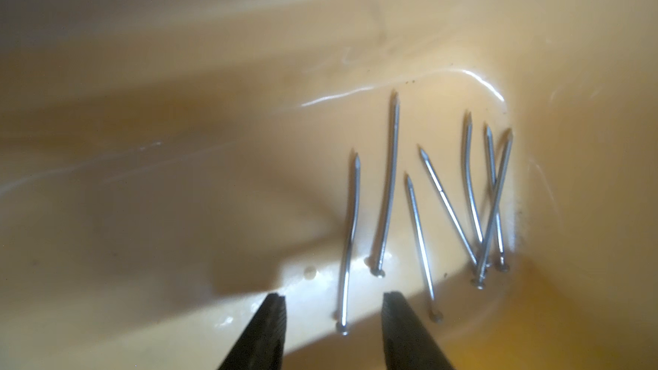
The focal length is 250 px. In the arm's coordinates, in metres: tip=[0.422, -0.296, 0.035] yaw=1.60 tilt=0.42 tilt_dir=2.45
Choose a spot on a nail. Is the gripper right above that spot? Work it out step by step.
Nail: pixel (342, 326)
Going straight down, the gripper lands at: (322, 285)
Offset right in the picture ~ 0.009 m
Offset up in the picture ~ -0.021 m
Picture right, in the arm's axes = (cos(yaw), sin(yaw)) = (cos(1.60), sin(1.60)) = (-0.029, 1.000)
Picture up, in the arm's axes = (-sin(yaw), cos(yaw)) = (-1.000, -0.029)
Move = offset right * picture right + offset up * picture up = 0.009 * (-0.029, 1.000) + (-0.021) * (-1.000, -0.029) = (0.021, 0.010) m
Goal = tip + move = (0.422, -0.296) + (0.021, 0.010) = (0.443, -0.286) m
Distance to move = sqrt(0.021**2 + 0.010**2) = 0.023 m
Lined up (within 0.02 m)? 0.023 >= 0.02, so no
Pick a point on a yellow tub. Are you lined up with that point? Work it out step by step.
Yellow tub: pixel (180, 99)
Going straight down, the gripper lands at: (322, 285)
Offset right in the picture ~ -0.047 m
Offset up in the picture ~ 0.071 m
Picture right, in the arm's axes = (cos(yaw), sin(yaw)) = (cos(1.60), sin(1.60)) = (-0.029, 1.000)
Picture up, in the arm's axes = (-sin(yaw), cos(yaw)) = (-1.000, -0.029)
Move = offset right * picture right + offset up * picture up = -0.047 * (-0.029, 1.000) + 0.071 * (-1.000, -0.029) = (-0.070, -0.049) m
Goal = tip + move = (0.422, -0.296) + (-0.070, -0.049) = (0.352, -0.345) m
Distance to move = sqrt((-0.070)**2 + (-0.049)**2) = 0.085 m
Lined up (within 0.02 m)? 0.085 >= 0.02, so no
